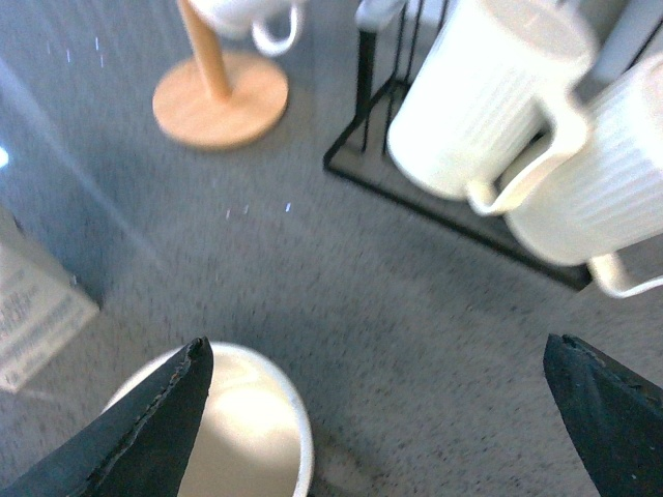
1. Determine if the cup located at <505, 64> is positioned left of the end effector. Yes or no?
no
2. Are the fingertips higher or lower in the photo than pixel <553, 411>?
higher
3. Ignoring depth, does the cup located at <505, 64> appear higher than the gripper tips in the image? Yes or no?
yes
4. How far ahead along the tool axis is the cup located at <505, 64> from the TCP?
about 5.4 in
